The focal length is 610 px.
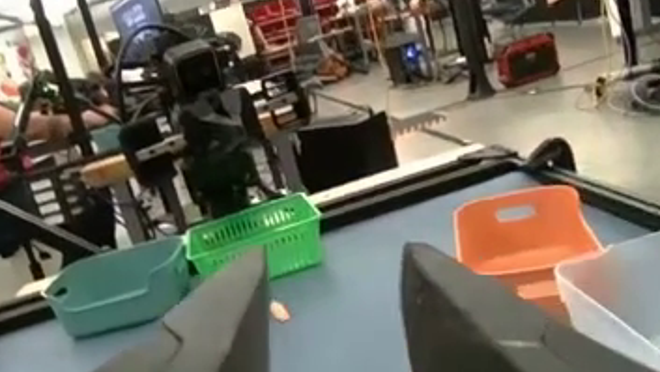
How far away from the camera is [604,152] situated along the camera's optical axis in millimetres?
3386

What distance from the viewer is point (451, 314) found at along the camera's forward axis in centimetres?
8.6

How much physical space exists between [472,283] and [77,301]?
69.9 cm

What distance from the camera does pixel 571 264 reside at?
401mm

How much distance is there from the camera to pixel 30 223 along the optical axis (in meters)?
0.72

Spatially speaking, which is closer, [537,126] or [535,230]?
[535,230]

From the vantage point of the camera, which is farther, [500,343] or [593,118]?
[593,118]

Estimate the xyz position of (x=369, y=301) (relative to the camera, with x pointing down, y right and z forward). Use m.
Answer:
(0.106, 0.034, 0.564)

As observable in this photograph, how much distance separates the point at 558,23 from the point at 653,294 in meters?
5.06

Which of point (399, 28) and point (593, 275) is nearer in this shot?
point (593, 275)

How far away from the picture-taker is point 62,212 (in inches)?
83.94

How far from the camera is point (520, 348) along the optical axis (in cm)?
7.0

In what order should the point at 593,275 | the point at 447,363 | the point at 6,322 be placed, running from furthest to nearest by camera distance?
1. the point at 6,322
2. the point at 593,275
3. the point at 447,363

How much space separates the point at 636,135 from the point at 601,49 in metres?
1.72

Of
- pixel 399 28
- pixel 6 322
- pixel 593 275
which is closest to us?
pixel 593 275

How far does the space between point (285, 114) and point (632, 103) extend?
390.0cm

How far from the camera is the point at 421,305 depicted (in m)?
0.10

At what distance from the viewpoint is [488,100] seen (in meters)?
4.79

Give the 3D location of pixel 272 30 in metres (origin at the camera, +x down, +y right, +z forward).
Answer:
(-1.219, -0.464, 4.761)

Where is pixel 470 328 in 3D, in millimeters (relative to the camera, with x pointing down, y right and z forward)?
(18, 18, 80)

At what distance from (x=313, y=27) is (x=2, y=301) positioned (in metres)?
4.29

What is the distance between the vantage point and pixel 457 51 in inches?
194.17

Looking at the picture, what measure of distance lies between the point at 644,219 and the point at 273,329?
34.7cm
